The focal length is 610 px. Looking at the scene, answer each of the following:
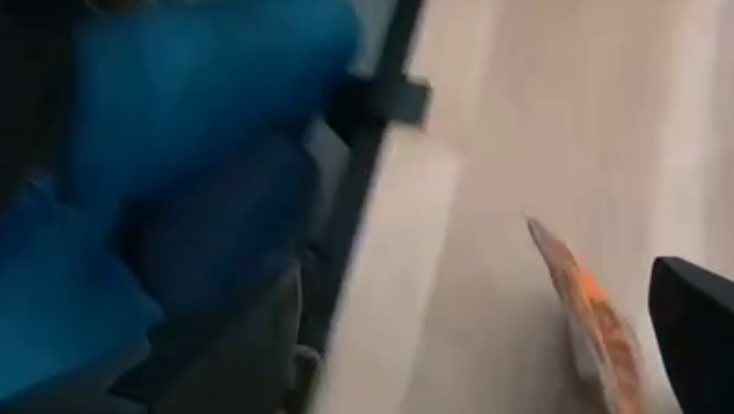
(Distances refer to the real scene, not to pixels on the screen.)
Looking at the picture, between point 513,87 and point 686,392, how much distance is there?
9.33 inches

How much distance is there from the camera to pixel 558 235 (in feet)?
0.906

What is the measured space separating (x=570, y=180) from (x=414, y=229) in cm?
7.9

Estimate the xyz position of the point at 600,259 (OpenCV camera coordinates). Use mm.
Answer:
(105, 24, 266)

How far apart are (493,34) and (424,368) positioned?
17.8 cm

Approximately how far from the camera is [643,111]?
28.0cm

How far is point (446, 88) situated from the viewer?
12.68 inches

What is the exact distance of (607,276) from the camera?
263mm

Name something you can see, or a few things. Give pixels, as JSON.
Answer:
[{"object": "orange-brown packet", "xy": [585, 340]}]

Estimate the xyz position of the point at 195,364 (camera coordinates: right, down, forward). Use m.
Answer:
(-0.019, 0.017, 0.069)

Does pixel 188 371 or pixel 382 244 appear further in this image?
pixel 382 244

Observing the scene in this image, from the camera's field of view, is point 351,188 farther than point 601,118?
Yes

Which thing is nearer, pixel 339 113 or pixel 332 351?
pixel 332 351

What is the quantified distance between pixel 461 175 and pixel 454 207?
0.056 ft

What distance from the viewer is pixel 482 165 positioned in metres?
0.300

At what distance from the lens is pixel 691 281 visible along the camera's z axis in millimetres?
88

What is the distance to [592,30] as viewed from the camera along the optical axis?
30.3cm

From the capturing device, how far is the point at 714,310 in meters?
0.082
